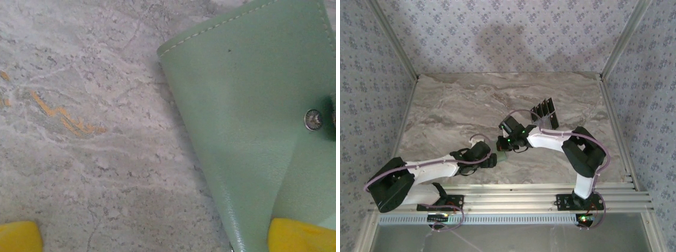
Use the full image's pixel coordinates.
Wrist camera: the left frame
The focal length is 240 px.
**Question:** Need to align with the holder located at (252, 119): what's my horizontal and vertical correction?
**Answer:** right: 3.7 cm, up: 4.3 cm

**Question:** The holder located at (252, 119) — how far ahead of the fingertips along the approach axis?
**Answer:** 1.2 cm

